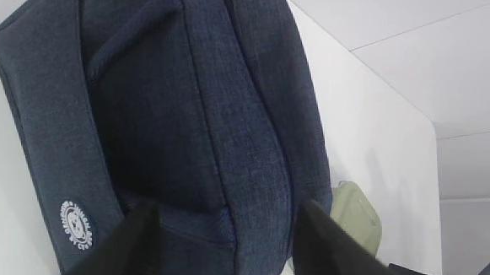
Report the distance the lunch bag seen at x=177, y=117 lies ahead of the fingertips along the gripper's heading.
3.5in

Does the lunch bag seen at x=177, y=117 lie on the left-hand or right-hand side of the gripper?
left

